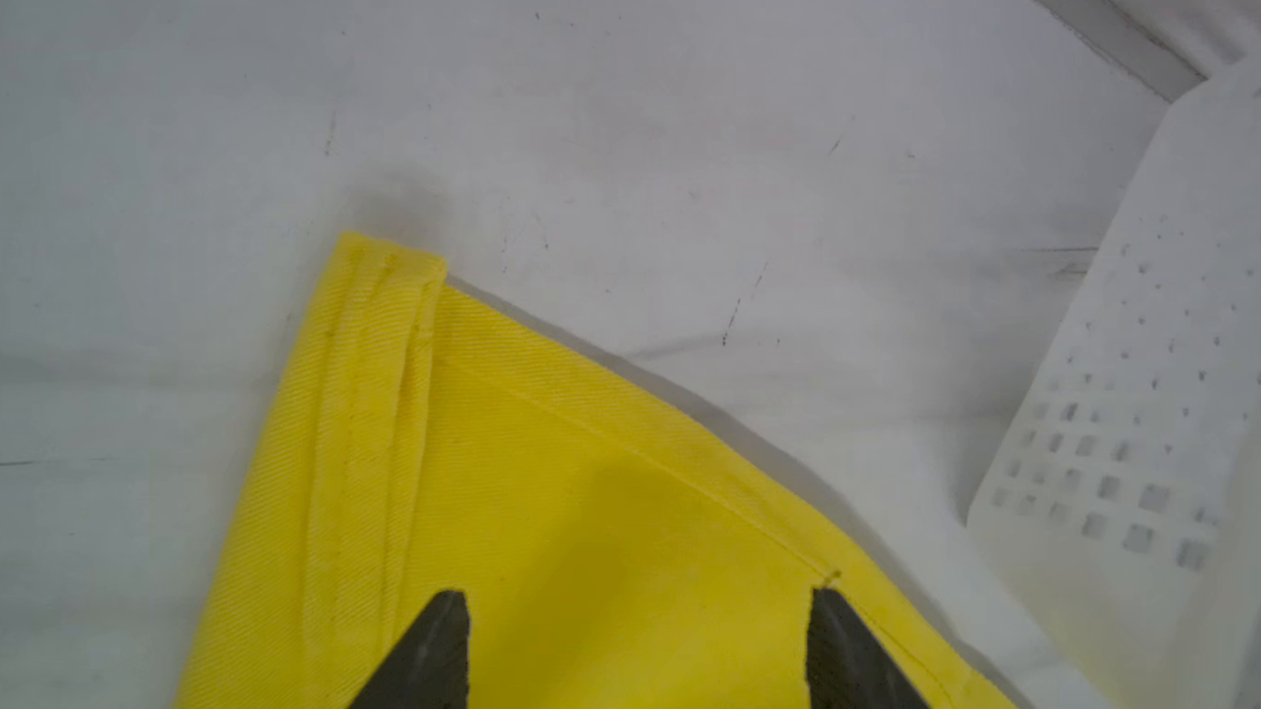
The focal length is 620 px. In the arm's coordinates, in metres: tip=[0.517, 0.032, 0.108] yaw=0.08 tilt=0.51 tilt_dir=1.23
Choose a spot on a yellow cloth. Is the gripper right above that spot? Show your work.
Yellow cloth: at (463, 458)
Where the gripper would land: (522, 437)
Gap right in the image: about -0.017 m
Gap up in the image: about -0.005 m
Image right, in the arm's axes = (cos(yaw), sin(yaw)) = (cos(0.08), sin(0.08)) = (0.997, 0.080)
Image up, in the arm's axes = (-sin(yaw), cos(yaw)) = (-0.080, 0.997)
Move = gap right * image right + gap up * image up = -0.017 * (0.997, 0.080) + (-0.005) * (-0.080, 0.997) = (-0.017, -0.006) m
Goal = tip + move = (0.517, 0.032) + (-0.017, -0.006) = (0.500, 0.026) m
Distance to move = sqrt((-0.017)^2 + (-0.006)^2) = 0.018 m
Lined up (within 0.02 m)? 0.018 < 0.02, so yes
